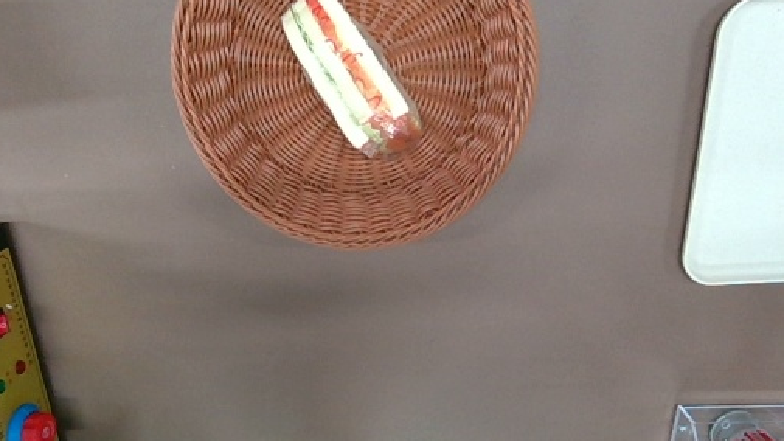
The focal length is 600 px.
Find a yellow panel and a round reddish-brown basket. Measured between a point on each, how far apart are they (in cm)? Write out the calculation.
Yellow panel: pixel (0, 373), depth ≈ 57.1 cm
Round reddish-brown basket: pixel (241, 140), depth ≈ 53.4 cm
Gap across the image ≈ 32.0 cm
Depth gap = 57.1 - 53.4 = 3.7 cm
Distance = √(gap across the image² + depth gap²) = √(32.0² + 3.7²) = 32.2 cm
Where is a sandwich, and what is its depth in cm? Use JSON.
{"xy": [350, 70], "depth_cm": 44.0}
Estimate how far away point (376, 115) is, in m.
0.423
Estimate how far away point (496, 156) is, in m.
0.504
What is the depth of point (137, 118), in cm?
54.9
